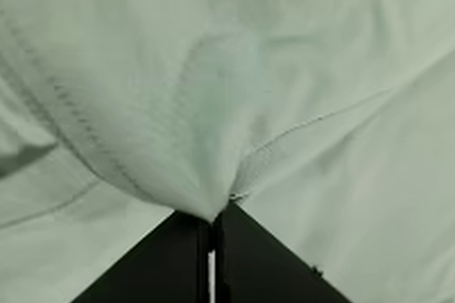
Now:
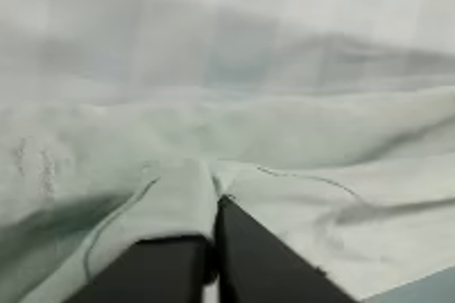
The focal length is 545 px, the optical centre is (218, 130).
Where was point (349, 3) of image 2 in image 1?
out of view
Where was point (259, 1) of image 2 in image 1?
out of view
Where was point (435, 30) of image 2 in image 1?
out of view
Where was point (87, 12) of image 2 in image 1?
out of view
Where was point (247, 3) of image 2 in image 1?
out of view
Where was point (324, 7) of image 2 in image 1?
out of view
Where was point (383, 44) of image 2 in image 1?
out of view
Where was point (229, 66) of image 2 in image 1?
out of view
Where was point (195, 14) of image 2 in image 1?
out of view
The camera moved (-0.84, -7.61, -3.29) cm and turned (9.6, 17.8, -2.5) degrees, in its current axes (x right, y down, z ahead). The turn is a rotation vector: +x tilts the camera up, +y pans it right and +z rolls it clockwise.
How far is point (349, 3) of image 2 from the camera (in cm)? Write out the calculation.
Same point in image 1: out of view, so can't triangulate
Estimated depth ≈ 30.5 cm
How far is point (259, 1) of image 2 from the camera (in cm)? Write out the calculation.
Same point in image 1: out of view, so can't triangulate
Estimated depth ≈ 26.7 cm
